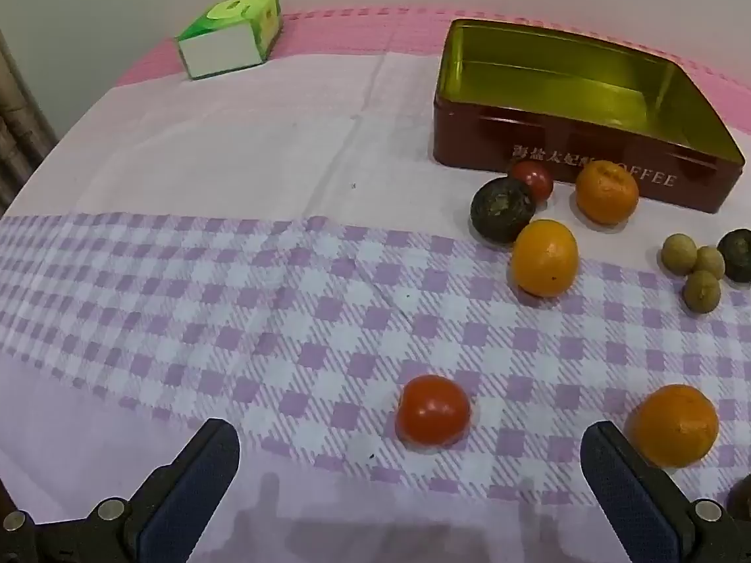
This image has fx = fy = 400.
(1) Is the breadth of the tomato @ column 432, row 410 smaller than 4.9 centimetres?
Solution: Yes
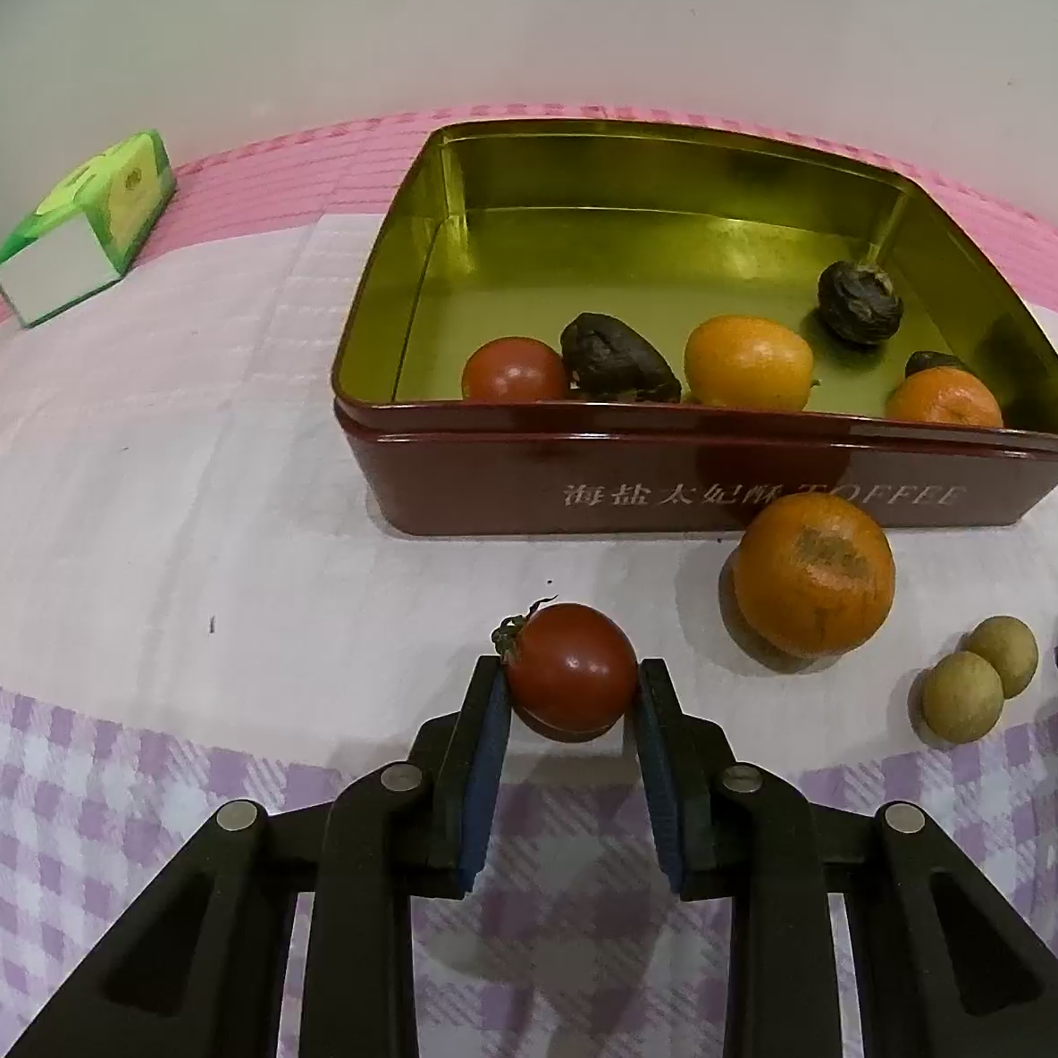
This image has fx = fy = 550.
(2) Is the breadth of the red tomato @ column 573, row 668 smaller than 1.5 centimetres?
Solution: No
